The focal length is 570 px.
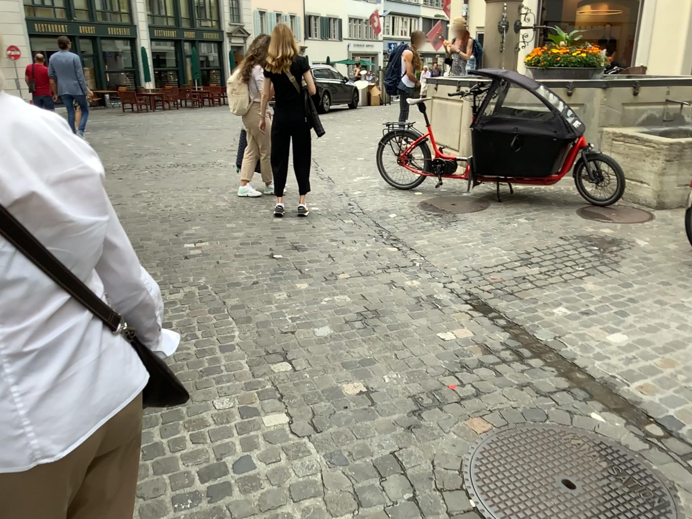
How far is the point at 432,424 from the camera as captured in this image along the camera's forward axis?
2371 mm

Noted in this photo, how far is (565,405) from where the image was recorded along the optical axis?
2.50 meters

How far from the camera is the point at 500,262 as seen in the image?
13.7 ft

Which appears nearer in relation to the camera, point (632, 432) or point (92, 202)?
point (92, 202)

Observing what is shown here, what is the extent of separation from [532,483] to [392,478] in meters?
0.49

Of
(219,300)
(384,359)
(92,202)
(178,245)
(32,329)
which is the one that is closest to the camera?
(32,329)

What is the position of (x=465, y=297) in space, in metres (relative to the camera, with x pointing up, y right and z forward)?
(-0.24, 0.79, 3.63)

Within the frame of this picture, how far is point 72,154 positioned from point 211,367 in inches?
80.4

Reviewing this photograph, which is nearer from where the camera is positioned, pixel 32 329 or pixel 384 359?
pixel 32 329

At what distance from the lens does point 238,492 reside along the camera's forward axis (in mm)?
1992

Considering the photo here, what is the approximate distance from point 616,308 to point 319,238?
7.77 feet

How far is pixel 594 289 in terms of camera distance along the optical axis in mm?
3660

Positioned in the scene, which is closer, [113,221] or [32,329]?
[32,329]

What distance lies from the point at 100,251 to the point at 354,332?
2.33m

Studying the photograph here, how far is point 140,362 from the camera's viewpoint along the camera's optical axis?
1090mm

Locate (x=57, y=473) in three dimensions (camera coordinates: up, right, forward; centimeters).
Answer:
(-34, -45, 90)

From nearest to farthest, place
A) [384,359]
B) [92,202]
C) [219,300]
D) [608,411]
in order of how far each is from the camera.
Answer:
[92,202] → [608,411] → [384,359] → [219,300]

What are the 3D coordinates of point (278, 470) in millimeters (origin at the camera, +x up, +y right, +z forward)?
(-770, -226, 2100)

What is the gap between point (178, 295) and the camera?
145 inches

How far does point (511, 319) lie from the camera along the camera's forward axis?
3.33 m

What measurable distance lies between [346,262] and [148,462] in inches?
94.2

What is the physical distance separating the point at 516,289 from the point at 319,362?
155 cm

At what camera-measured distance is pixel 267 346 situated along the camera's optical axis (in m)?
3.03
